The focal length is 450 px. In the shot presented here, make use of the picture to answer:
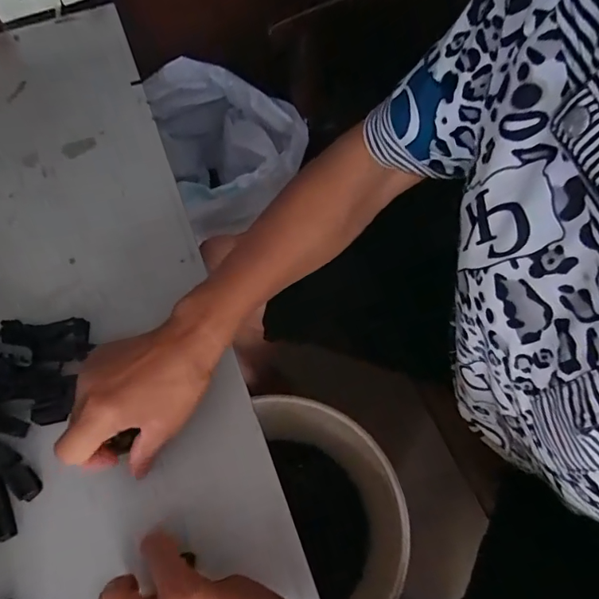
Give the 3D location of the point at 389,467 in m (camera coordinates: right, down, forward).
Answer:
(0.103, 0.199, 0.531)

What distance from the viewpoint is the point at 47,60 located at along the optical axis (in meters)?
0.614

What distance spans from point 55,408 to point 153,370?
0.401 feet

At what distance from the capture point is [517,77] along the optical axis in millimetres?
235

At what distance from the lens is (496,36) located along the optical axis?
0.843ft

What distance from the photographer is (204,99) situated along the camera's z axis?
851 millimetres

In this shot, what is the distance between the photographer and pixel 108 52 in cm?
65.7

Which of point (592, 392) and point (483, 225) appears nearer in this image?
point (592, 392)

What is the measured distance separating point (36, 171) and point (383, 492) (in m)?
0.671

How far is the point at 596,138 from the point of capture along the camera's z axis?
0.204 metres

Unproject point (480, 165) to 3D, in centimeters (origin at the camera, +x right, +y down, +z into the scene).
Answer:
(9.8, -7.2, 26.7)

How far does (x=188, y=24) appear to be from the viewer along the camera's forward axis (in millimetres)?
758

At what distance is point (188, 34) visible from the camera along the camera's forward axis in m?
0.768

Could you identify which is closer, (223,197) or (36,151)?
(36,151)

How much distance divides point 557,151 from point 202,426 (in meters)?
0.278

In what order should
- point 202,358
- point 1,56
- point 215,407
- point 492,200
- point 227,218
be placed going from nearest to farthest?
point 492,200, point 202,358, point 215,407, point 1,56, point 227,218

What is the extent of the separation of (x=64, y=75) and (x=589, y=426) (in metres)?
0.732

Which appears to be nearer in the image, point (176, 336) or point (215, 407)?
point (176, 336)

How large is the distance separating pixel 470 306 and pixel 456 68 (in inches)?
5.38

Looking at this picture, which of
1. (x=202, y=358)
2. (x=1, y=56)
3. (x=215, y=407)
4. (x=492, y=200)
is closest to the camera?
(x=492, y=200)

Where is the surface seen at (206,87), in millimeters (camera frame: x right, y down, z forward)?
(-170, -373, 821)

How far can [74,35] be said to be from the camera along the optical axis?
62.0 cm

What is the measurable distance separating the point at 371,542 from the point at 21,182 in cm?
69.2
